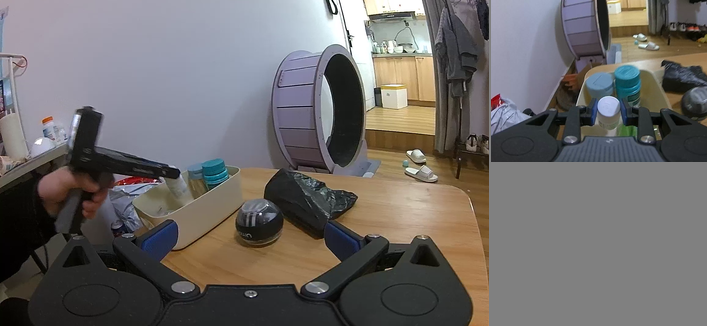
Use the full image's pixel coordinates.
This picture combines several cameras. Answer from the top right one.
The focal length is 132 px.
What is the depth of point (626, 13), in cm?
279.8
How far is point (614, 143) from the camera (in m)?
0.058
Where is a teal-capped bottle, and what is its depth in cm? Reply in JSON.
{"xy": [627, 80], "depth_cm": 21.0}
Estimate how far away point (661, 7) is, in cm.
157.8
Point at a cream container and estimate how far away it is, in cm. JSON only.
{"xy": [661, 91], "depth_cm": 20.1}
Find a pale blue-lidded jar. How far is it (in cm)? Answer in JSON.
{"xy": [598, 84], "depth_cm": 22.2}
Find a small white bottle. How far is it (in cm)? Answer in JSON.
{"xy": [608, 113], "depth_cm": 12.6}
